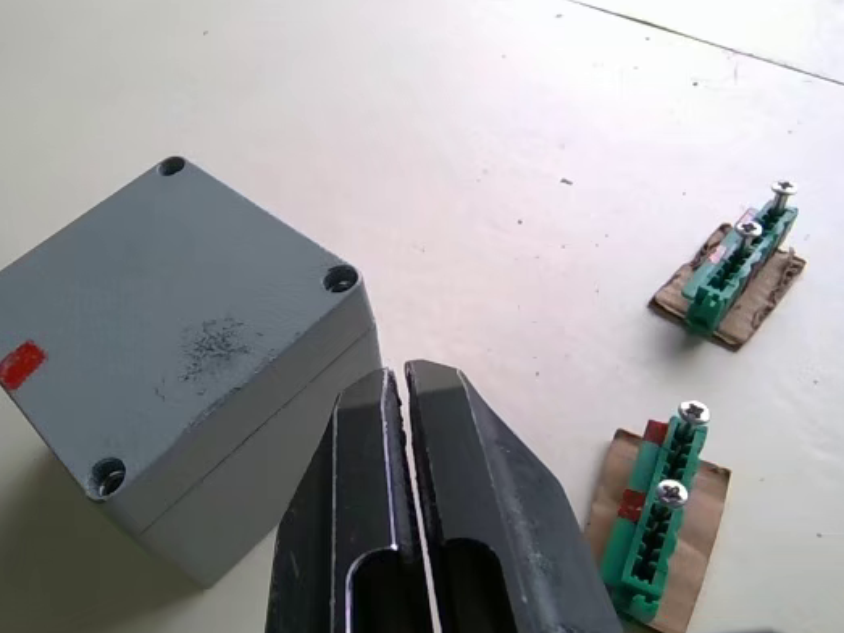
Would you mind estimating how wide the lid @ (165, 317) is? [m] 0.068m.
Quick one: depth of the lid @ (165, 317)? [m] 0.134m.
